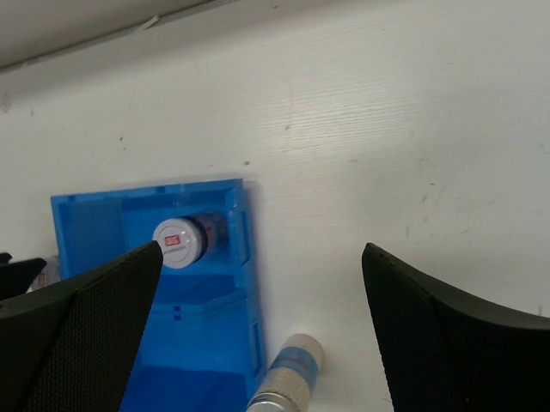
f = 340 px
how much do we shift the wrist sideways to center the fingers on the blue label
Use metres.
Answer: right 0.031 meters
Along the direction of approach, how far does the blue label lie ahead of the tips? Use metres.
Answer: approx. 0.039 meters
